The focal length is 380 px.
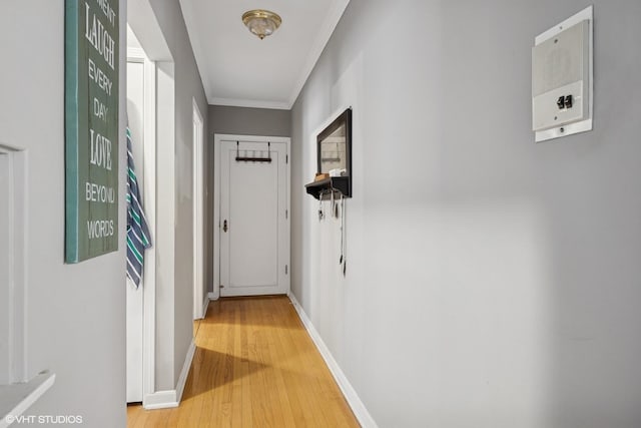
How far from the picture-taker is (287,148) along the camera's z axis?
498cm

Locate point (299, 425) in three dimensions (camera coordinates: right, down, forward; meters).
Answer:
(-0.11, 1.17, 2.11)

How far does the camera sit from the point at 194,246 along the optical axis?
4.11 meters

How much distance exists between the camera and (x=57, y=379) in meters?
0.86

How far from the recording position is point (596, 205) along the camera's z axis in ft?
2.59

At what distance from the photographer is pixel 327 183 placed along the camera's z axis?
248 centimetres

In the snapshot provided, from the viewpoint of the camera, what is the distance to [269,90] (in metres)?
4.43

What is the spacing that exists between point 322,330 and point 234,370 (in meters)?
0.76

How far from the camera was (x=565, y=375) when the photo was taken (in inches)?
34.0

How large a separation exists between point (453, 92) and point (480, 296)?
68 centimetres

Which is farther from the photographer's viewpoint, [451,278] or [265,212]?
[265,212]

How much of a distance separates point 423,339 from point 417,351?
80 mm

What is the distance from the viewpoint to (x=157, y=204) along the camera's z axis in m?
2.27

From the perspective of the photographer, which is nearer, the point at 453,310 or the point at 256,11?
the point at 453,310

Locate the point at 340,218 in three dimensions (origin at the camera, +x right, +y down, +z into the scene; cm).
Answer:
(13, 3, 261)

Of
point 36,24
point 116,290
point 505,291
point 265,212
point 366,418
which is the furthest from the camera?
point 265,212

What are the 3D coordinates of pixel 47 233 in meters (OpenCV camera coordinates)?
(-0.58, 0.04, 0.81)

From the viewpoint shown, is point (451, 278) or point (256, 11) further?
point (256, 11)

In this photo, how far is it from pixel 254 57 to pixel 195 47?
1.88 ft

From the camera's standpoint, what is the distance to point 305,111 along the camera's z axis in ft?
12.7

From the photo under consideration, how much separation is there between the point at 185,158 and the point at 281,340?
1.80 metres

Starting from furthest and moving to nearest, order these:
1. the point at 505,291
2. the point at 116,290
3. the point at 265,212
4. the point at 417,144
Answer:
the point at 265,212 > the point at 417,144 > the point at 116,290 > the point at 505,291

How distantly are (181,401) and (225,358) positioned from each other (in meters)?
0.67
